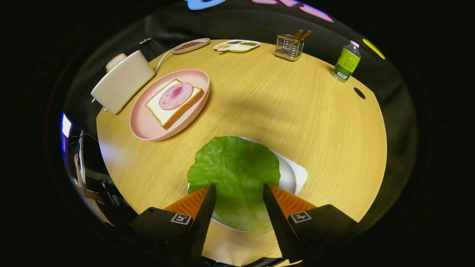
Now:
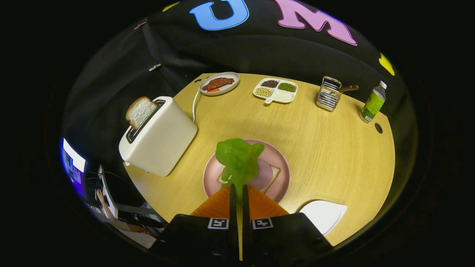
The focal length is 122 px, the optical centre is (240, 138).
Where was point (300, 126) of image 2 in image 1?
[246, 66]
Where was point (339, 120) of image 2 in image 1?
[300, 68]
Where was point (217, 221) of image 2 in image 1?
on the gripper
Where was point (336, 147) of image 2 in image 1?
[286, 84]
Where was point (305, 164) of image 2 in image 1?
[237, 95]
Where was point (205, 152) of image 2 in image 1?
hidden
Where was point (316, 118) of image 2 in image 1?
[268, 62]
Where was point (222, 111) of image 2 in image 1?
[181, 62]
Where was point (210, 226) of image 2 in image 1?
on the gripper
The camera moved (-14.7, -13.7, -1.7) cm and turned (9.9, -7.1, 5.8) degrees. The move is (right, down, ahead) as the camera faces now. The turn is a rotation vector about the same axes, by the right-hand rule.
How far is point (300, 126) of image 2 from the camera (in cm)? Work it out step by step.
Match in image 1: (246, 66)
Lens distortion: too large to triangulate
Estimated depth ≈ 33.0 cm
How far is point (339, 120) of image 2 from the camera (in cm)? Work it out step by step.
Match in image 1: (300, 68)
Lens distortion: too large to triangulate
Estimated depth ≈ 30.3 cm
